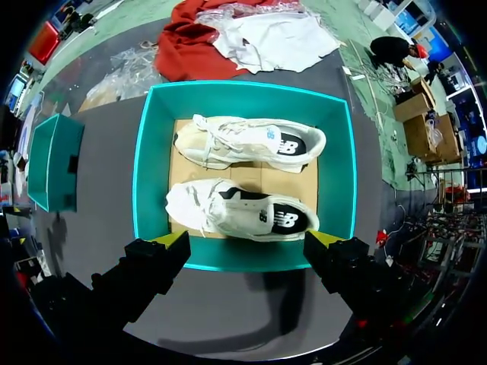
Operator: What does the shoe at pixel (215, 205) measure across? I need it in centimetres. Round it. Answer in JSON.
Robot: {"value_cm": 8}
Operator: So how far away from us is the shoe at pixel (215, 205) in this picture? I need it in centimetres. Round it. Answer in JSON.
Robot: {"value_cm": 26}
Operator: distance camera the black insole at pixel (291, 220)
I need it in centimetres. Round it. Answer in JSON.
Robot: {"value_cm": 26}
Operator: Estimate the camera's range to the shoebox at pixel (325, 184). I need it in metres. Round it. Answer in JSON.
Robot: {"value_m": 0.33}
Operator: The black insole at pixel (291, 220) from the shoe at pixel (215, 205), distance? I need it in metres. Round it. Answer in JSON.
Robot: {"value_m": 0.13}
